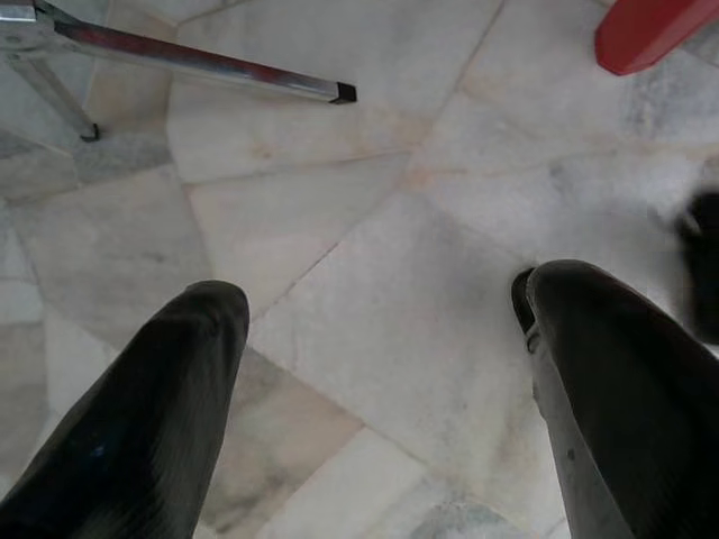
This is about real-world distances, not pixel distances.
(1) What's the length of the vector from the point at (378, 435) to the point at (422, 428)?
Solution: 6.6 cm.
(2) Depth to the point at (355, 143), please.
Solution: 63.3 cm.
(3) What's the distance to the point at (360, 301) from the camera position?
Solution: 65.2 cm.
(4) What's the z-distance of the point at (199, 168) from the camera?
Solution: 67.3 cm.
(5) In this picture, how far from the camera is the point at (401, 203)?
Solution: 63.1 cm.
(6) What's the camera's distance to the point at (422, 428)?
Solution: 65.2 cm.
(7) How far off is the point at (401, 203) from the point at (355, 143)?
Solution: 10.5 cm.
(8) How far away from the viewer does the point at (625, 174) sit?
Solution: 59.1 cm.
